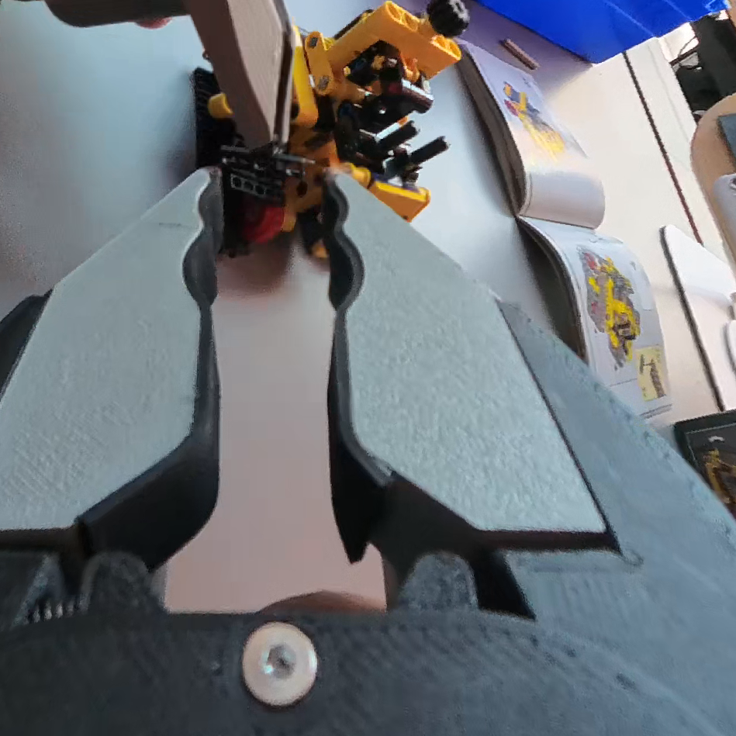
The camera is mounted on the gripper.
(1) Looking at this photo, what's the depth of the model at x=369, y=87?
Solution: 0.187 m.
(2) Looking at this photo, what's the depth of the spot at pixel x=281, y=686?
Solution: 0.059 m.
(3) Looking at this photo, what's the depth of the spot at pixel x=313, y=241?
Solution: 0.214 m.
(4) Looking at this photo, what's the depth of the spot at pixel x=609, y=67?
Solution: 0.593 m.
